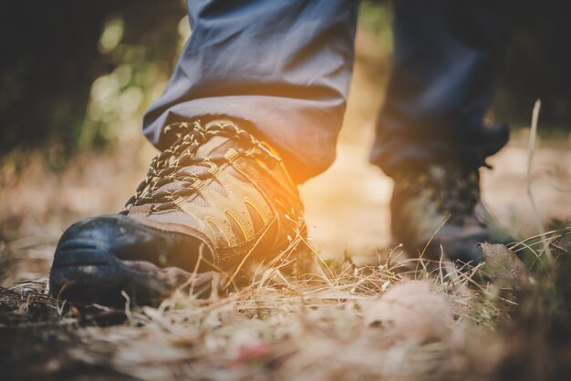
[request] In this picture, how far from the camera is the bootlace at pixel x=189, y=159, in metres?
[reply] 0.49
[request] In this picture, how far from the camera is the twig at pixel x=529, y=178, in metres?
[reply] 0.44
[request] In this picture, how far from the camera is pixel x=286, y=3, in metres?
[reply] 0.55
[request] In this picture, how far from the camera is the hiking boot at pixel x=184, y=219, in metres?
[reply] 0.44
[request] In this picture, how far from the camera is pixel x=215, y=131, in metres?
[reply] 0.51
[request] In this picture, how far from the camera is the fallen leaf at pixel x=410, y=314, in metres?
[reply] 0.35
